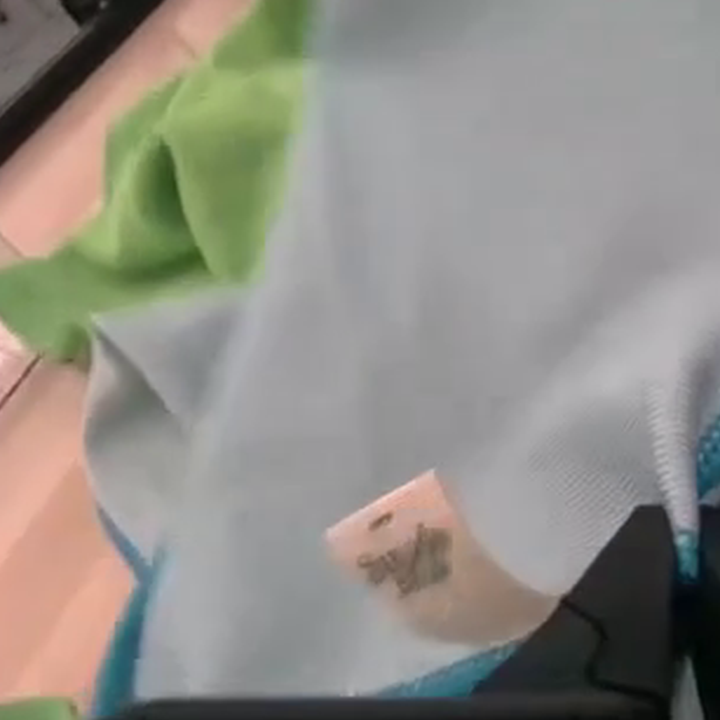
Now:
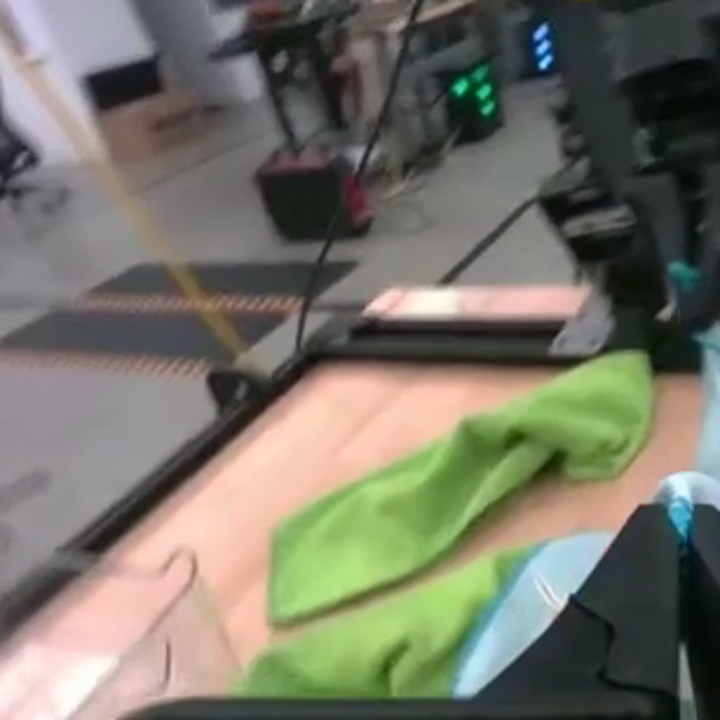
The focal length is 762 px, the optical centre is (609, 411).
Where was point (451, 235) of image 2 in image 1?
out of view
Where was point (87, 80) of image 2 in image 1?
out of view
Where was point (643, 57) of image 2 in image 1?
out of view
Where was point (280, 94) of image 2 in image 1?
out of view
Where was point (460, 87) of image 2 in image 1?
out of view
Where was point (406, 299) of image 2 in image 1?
out of view
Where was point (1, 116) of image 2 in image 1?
out of view
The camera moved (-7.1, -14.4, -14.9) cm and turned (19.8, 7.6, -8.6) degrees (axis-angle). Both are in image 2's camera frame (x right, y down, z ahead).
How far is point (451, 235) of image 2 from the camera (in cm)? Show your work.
In image 1: out of view, so can't triangulate
Estimated depth: about 349.0 cm
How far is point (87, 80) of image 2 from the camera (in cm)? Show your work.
In image 1: out of view, so can't triangulate
Estimated depth: about 446.5 cm
